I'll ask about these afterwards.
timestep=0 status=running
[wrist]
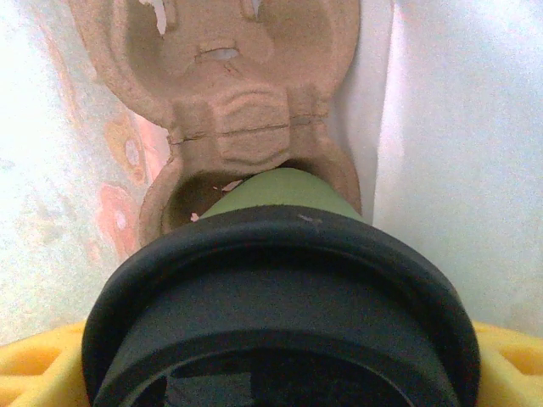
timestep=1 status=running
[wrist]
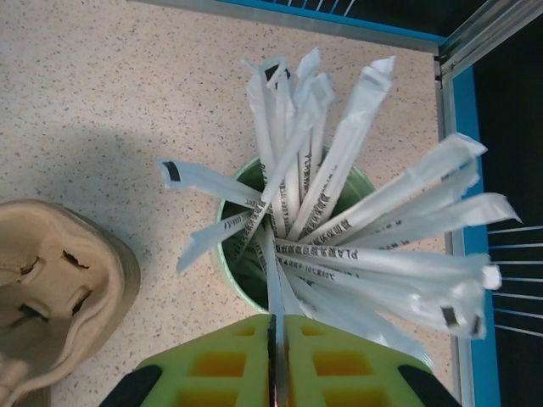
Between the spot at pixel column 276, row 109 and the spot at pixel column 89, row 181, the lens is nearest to the spot at pixel column 276, row 109.
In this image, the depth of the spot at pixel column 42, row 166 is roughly 31 centimetres.
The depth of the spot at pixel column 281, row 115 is 16 centimetres.
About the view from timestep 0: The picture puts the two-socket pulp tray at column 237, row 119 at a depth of 12 centimetres.
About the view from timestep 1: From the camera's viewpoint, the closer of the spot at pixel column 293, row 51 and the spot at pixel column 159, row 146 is the spot at pixel column 159, row 146.
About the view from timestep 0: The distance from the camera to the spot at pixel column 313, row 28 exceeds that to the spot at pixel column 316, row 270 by 8 centimetres.
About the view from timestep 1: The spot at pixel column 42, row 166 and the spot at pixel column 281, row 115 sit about 27 centimetres from each other.
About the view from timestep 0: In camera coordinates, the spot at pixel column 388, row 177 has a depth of 19 centimetres.
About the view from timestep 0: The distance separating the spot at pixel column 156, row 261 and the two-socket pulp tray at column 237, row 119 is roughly 8 centimetres.
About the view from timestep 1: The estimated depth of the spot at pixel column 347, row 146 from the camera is 17 centimetres.
